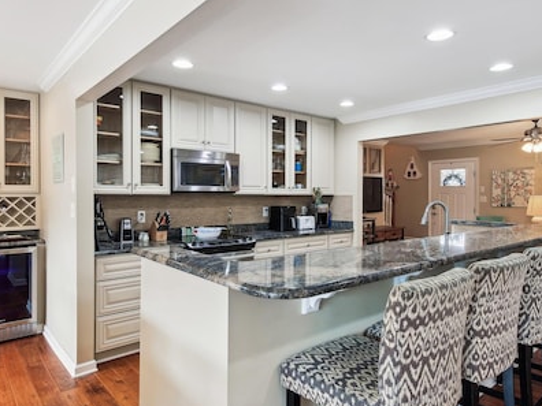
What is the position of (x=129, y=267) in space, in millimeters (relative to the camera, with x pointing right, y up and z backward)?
(-1181, -530, -3222)

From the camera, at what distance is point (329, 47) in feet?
8.55

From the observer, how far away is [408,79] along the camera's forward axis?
3386 mm

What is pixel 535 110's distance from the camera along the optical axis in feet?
11.2

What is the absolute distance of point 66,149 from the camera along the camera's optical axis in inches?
118

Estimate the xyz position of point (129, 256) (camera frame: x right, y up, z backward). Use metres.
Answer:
(-1.18, -0.44, -3.23)

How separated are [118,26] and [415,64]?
7.08 ft

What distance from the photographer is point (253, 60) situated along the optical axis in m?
2.89

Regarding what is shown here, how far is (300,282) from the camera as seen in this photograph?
1220 millimetres

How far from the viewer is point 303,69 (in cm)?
308

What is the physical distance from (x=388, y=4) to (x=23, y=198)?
3643 millimetres

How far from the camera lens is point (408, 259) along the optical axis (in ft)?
5.65

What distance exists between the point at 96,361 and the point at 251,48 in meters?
2.66

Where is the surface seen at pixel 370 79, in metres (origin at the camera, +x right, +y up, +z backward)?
(0.88, 1.09, -3.38)

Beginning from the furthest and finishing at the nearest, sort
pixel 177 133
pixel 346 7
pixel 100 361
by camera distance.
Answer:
pixel 177 133
pixel 100 361
pixel 346 7

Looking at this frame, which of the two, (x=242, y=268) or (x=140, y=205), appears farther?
(x=140, y=205)

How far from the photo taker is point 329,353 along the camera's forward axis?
4.96ft

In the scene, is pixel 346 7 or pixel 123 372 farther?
pixel 123 372

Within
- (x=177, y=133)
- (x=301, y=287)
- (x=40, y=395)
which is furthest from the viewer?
(x=177, y=133)

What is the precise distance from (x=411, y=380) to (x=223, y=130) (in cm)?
336

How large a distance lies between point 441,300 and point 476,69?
259cm

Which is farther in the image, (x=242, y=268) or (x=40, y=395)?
(x=40, y=395)

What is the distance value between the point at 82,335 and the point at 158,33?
233 cm
